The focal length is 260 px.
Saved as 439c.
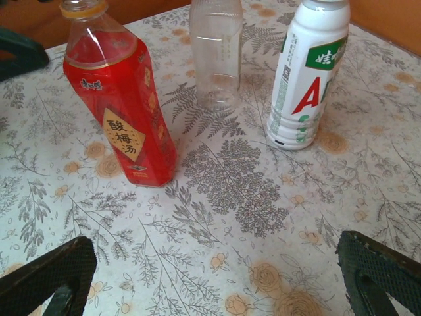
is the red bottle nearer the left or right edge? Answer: Left.
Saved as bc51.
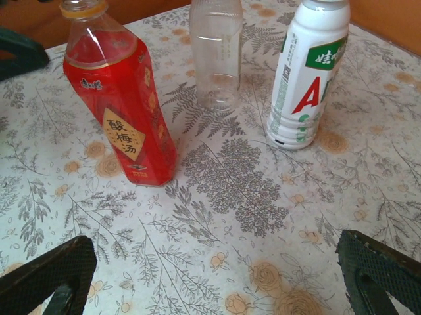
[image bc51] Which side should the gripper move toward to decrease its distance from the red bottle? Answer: Left.
